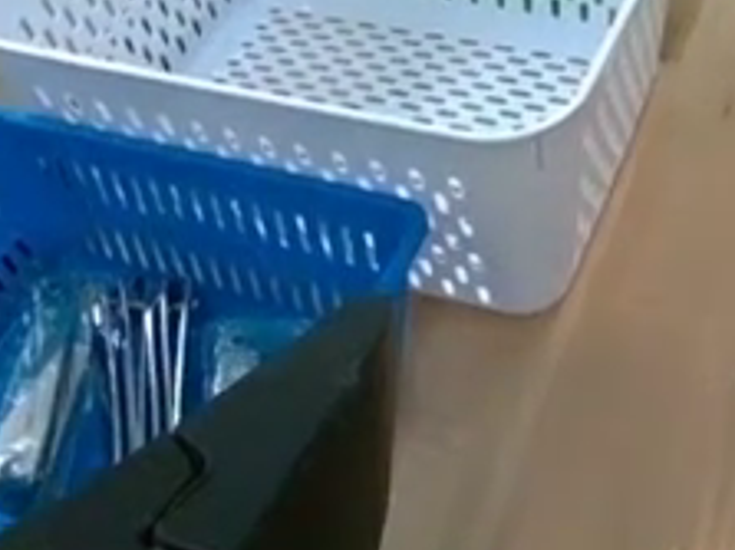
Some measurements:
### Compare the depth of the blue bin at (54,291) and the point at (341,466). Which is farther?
blue bin at (54,291)

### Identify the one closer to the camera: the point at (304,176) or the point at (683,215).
point at (304,176)

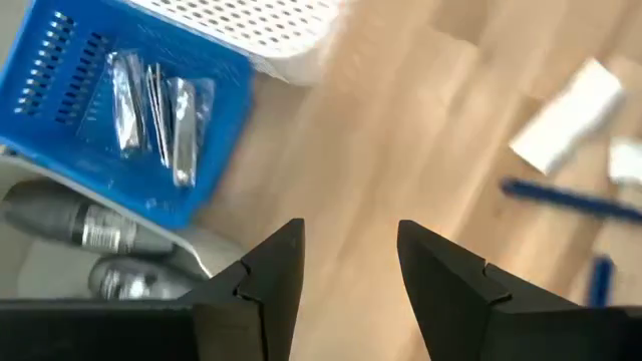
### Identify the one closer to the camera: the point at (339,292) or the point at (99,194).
point at (99,194)

